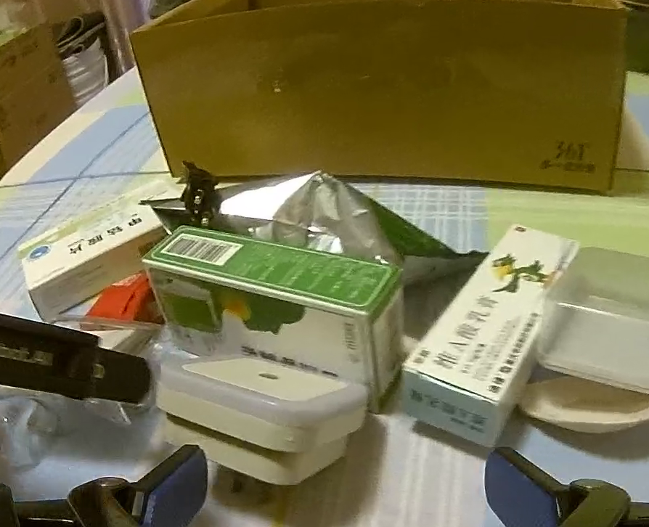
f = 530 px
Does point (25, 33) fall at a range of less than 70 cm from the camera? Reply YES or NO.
NO
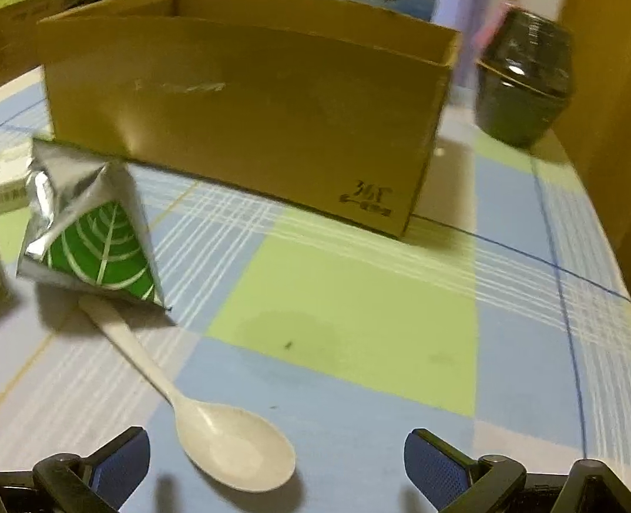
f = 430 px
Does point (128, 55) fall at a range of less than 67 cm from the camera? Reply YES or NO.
YES
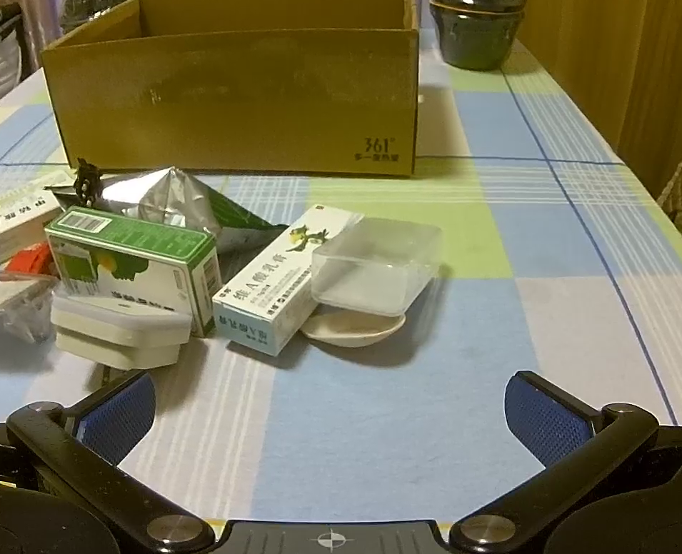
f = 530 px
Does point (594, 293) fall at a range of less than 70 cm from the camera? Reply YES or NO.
YES
